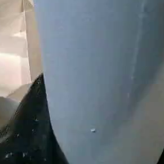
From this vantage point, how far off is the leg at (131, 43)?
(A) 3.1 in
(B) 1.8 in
(B)
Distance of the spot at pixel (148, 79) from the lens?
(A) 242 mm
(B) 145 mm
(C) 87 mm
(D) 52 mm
(D)
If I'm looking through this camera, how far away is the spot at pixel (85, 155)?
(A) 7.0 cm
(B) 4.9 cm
(A)
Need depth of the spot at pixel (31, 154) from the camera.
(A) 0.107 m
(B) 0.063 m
(B)
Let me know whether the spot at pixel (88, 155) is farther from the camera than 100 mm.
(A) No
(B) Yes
(A)
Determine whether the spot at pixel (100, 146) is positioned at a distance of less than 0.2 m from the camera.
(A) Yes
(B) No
(A)
